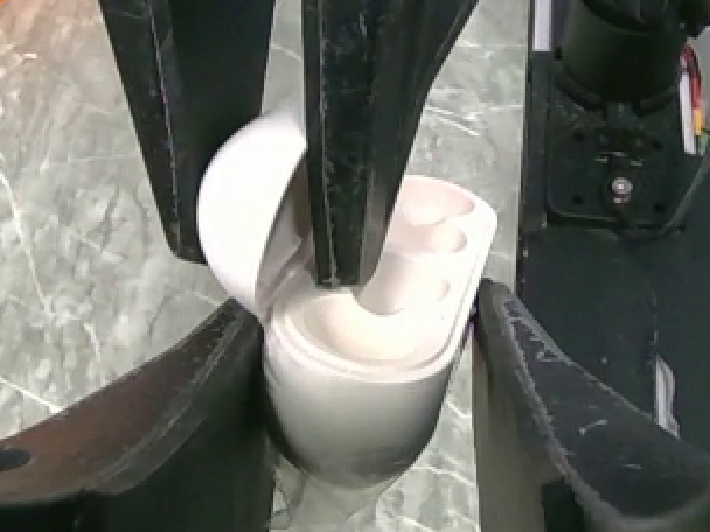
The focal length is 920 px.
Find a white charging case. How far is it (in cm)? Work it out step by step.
Pixel: (358, 360)
Edges: (202, 238), (454, 365)
Apparent size = √((454 - 202)² + (365 - 238)²) = 282 px
True size ≈ 3.4 cm
Distance = focal length × true size / apparent size = 920 × 3.4 / 282 = 11.1 cm
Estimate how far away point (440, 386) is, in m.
0.11
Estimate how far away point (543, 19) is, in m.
0.54
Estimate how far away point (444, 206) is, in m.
0.14
